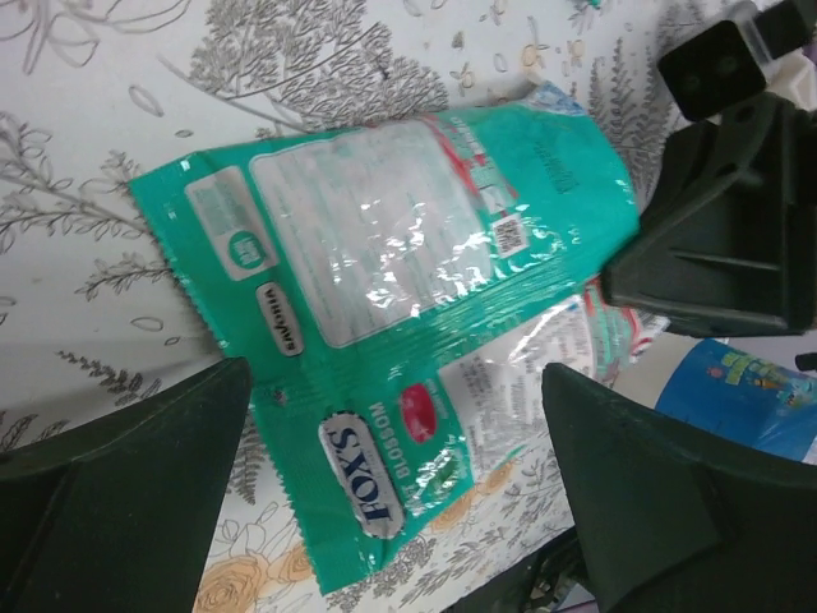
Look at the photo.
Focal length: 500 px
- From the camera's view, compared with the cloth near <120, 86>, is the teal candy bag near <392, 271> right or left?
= right
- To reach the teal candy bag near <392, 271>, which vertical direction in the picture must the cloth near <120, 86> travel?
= down
